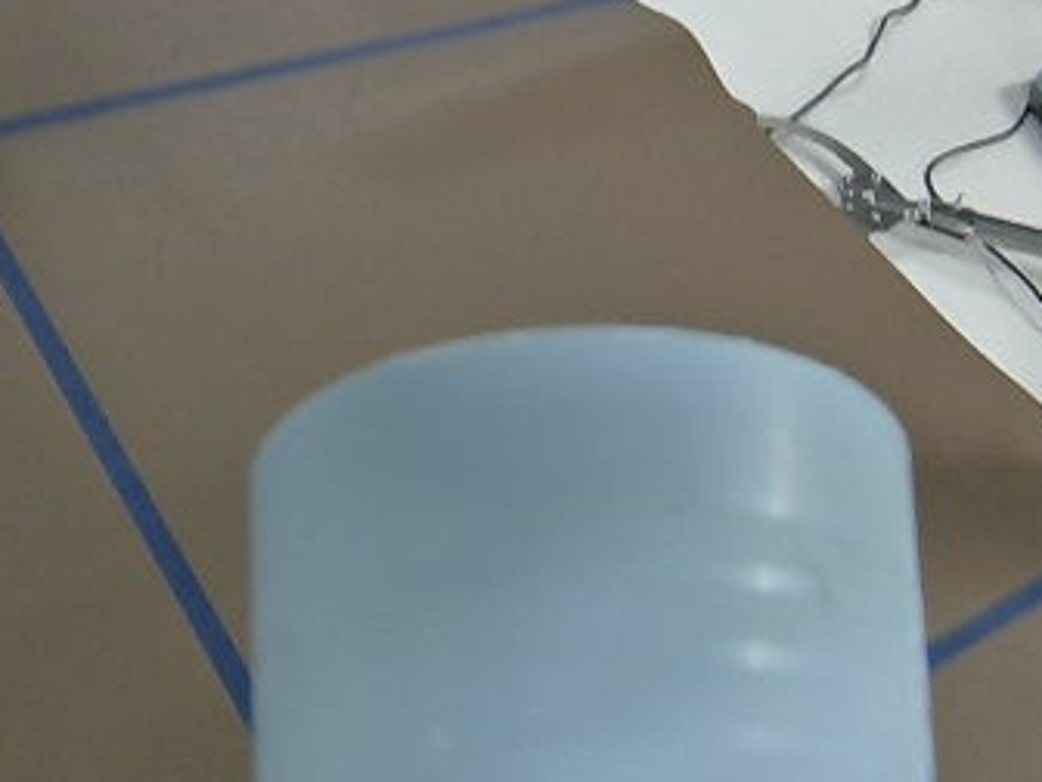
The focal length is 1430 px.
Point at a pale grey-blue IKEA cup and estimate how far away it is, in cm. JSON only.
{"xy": [593, 637], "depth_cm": 14.5}
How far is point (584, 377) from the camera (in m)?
0.155
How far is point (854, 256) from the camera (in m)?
0.693
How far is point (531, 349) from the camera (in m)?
0.158
